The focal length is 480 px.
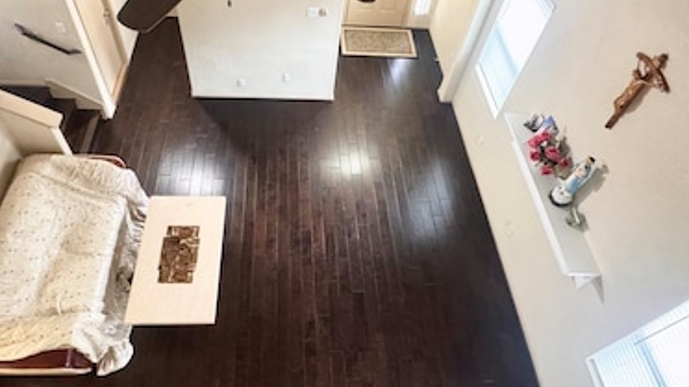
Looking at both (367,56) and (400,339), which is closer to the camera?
(400,339)

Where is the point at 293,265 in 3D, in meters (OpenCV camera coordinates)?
(-0.45, 0.61, 4.19)

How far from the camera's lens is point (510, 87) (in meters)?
4.29

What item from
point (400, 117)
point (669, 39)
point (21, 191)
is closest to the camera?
point (669, 39)

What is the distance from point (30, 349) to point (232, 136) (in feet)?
8.91

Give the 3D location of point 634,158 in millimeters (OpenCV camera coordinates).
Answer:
(1612, -209, 2848)

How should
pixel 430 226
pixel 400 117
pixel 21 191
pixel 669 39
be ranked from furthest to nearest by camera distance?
pixel 400 117 → pixel 430 226 → pixel 21 191 → pixel 669 39

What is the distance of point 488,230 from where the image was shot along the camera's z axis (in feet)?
15.2

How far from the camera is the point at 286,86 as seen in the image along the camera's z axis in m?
5.24

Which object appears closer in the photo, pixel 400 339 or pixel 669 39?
pixel 669 39

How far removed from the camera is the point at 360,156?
16.5ft

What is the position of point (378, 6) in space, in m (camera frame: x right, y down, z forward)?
(0.44, -2.47, 6.26)

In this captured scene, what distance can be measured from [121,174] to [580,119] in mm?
3463

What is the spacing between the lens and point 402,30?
21.3 ft

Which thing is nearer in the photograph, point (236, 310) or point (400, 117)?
point (236, 310)

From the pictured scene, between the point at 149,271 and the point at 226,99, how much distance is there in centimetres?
246

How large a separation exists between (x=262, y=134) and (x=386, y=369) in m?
2.62

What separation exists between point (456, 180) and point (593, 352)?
83.2 inches

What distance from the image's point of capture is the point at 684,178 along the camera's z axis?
2.51 meters

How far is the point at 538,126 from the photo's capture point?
3.76 m

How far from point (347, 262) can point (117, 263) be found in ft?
6.14

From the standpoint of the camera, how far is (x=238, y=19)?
4.49m

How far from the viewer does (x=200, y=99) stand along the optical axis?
5.28m
